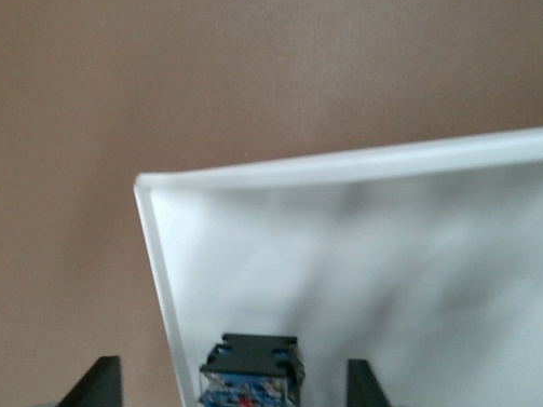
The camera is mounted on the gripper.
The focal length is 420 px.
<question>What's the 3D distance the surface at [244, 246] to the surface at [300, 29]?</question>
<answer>about 164 mm</answer>
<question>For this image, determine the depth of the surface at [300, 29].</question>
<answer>about 277 mm</answer>
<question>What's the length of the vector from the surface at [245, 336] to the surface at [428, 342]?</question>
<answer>about 88 mm</answer>
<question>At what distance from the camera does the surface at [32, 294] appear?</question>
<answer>about 362 mm</answer>
